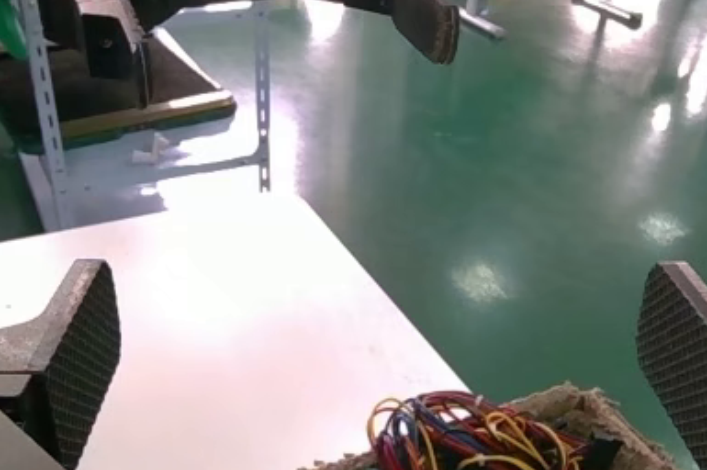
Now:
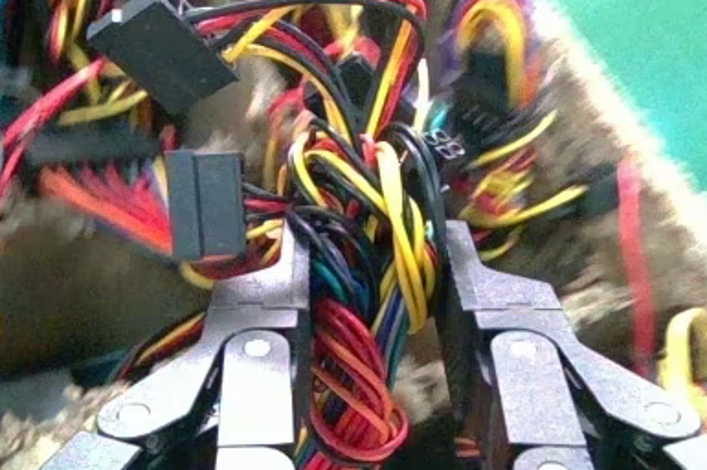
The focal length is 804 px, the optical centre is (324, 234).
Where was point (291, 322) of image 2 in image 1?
out of view
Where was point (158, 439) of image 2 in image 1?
on the gripper
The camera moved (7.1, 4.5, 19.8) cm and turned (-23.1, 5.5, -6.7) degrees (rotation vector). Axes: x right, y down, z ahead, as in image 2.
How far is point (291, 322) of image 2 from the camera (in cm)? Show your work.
In image 1: out of view, so can't triangulate
Estimated depth ≈ 11.6 cm
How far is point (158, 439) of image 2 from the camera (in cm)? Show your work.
In image 1: it moves with the camera, so can't triangulate
Estimated depth ≈ 9.3 cm
